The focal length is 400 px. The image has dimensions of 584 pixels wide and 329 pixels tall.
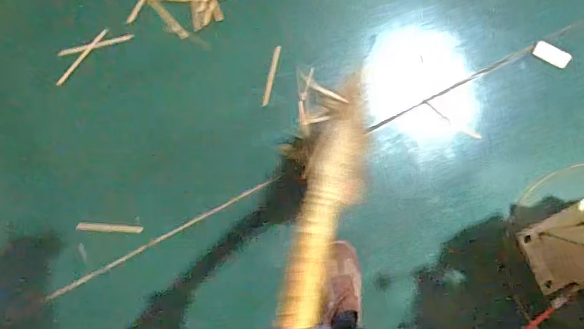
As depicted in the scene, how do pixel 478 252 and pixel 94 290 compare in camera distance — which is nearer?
pixel 94 290

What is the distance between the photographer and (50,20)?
3.141 ft

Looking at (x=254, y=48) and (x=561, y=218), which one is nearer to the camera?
(x=254, y=48)

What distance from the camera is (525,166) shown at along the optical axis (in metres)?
1.056

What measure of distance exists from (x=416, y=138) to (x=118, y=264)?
797mm

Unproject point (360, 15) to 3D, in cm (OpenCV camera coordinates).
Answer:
(16.7, -36.4, 98.4)

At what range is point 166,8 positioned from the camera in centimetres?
93.0

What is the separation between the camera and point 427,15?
1.030m

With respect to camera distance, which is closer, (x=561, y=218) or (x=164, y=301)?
(x=164, y=301)

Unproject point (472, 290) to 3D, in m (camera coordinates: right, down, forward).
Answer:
(0.473, 0.330, 1.055)

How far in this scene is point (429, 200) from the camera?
1053 mm

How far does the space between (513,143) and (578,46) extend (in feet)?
1.085

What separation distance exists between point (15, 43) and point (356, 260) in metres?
0.947

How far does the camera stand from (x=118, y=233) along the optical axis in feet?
3.146

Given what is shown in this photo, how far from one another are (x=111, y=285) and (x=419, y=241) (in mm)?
768

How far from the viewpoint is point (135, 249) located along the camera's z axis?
0.964 meters

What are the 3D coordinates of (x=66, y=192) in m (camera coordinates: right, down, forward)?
(-0.527, 0.065, 0.941)

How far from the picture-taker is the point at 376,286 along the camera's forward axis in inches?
40.65

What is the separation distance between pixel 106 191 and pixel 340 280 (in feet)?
1.946

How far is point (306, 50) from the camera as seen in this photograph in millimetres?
961

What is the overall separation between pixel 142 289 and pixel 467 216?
0.838 meters
